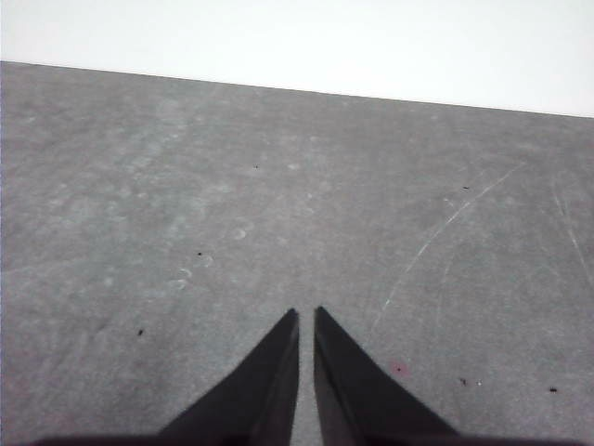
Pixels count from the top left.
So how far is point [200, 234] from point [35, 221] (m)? About 0.134 m.
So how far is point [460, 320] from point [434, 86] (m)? About 0.476 m.
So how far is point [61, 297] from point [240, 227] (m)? About 0.140 m.
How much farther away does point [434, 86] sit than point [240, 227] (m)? About 0.304 m.
